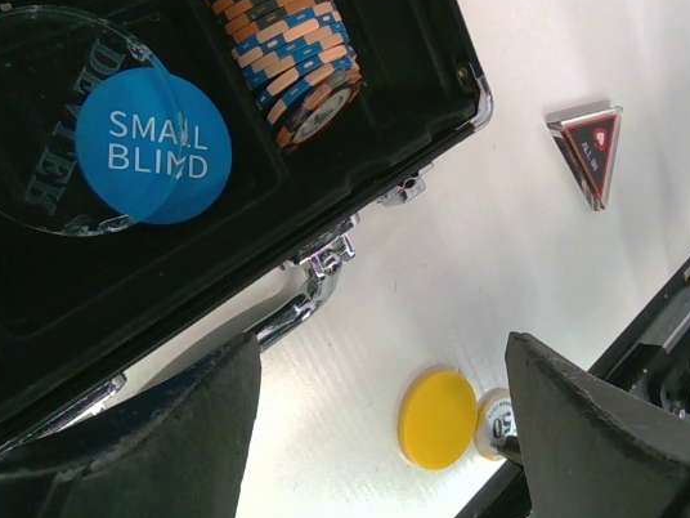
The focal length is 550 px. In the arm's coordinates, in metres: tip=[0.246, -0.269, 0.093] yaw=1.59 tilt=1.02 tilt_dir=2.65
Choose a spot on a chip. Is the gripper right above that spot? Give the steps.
Chip: at (312, 115)
Going straight down, the gripper lands at: (249, 315)
Offset right in the image ≈ 0.006 m
Offset up in the image ≈ 0.072 m
Image right, in the arm's axes = (cos(yaw), sin(yaw)) = (cos(1.59), sin(1.59)) = (-0.019, 1.000)
Image up, in the arm's axes = (-sin(yaw), cos(yaw)) = (-1.000, -0.019)
Move = offset right * image right + offset up * image up = 0.006 * (-0.019, 1.000) + 0.072 * (-1.000, -0.019) = (-0.072, 0.005) m
Target = tip + move = (0.246, -0.269) + (-0.072, 0.005) = (0.174, -0.264) m
Distance to move = sqrt((-0.072)^2 + 0.005^2) = 0.072 m
Lined up (within 0.02 m)? 0.072 >= 0.02, so no
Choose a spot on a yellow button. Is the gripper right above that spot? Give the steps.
Yellow button: at (437, 418)
Going straight down, the gripper lands at: (249, 315)
Offset right in the image ≈ 0.097 m
Offset up in the image ≈ -0.058 m
Image right, in the arm's axes = (cos(yaw), sin(yaw)) = (cos(1.59), sin(1.59)) = (-0.019, 1.000)
Image up, in the arm's axes = (-sin(yaw), cos(yaw)) = (-1.000, -0.019)
Move = offset right * image right + offset up * image up = 0.097 * (-0.019, 1.000) + (-0.058) * (-1.000, -0.019) = (0.056, 0.098) m
Target = tip + move = (0.246, -0.269) + (0.056, 0.098) = (0.302, -0.171) m
Distance to move = sqrt(0.056^2 + 0.098^2) = 0.113 m
Lined up (within 0.02 m)? 0.113 >= 0.02, so no
